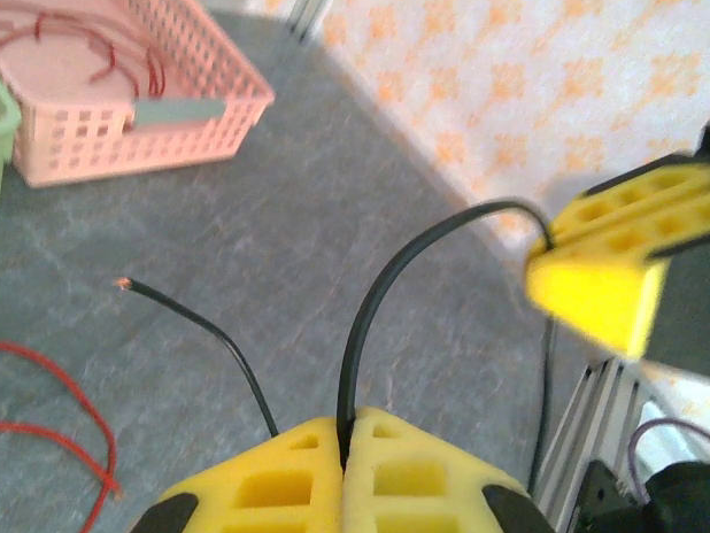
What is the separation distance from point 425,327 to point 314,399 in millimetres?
165

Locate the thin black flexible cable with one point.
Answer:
(378, 291)

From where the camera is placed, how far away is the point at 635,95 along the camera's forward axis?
547 mm

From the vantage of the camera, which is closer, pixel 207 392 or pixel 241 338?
pixel 207 392

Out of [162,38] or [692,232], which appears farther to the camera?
[162,38]

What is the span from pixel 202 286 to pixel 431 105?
496 millimetres

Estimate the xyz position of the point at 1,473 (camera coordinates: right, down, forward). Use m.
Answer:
(-0.179, 0.105, 0.223)

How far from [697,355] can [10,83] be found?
36.1 cm

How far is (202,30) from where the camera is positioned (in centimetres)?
44.3

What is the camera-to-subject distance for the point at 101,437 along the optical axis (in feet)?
0.838

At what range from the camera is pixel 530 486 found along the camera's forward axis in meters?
0.413

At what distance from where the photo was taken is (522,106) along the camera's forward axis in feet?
2.047

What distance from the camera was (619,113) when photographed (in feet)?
1.842

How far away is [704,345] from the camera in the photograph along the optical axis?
13.2cm

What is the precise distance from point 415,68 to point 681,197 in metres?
0.623

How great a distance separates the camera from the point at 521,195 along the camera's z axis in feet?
2.170

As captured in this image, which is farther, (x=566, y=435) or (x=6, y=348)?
(x=566, y=435)

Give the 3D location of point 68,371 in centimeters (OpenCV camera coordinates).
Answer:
(-17.3, 6.3, 26.6)
